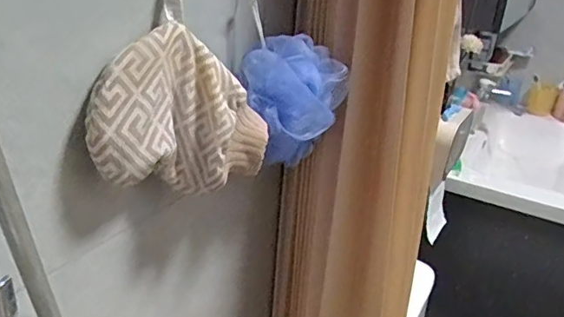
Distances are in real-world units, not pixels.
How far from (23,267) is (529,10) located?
1.54 m

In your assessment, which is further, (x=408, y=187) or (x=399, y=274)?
(x=399, y=274)

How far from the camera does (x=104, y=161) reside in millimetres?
381

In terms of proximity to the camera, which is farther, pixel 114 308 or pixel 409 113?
pixel 409 113

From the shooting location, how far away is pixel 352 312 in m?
0.77

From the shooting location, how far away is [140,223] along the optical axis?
0.47 meters

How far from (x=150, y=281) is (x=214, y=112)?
7.28 inches

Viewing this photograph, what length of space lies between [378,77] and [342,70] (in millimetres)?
80

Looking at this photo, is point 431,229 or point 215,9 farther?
point 431,229

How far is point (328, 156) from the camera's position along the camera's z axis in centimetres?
59.7

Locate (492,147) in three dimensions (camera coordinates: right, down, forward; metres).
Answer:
(0.696, -0.037, 1.699)

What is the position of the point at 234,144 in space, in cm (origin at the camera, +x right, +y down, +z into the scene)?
(-4.2, -1.2, 45.8)

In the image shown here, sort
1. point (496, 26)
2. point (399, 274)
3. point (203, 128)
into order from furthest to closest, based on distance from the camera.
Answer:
1. point (496, 26)
2. point (399, 274)
3. point (203, 128)

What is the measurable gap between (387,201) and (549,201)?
28.41 inches

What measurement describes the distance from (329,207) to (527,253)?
2.880ft

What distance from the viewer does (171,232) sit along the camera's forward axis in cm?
52.7

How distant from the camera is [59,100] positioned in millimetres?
359

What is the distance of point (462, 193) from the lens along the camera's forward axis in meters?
1.27

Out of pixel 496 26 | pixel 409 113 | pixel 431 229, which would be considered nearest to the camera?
pixel 409 113

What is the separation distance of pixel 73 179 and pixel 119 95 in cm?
7.5

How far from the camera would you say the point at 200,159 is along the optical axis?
17.68 inches

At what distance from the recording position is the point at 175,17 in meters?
0.42

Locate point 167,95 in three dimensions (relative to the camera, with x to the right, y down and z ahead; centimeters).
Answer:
(-9.0, -5.0, 41.5)
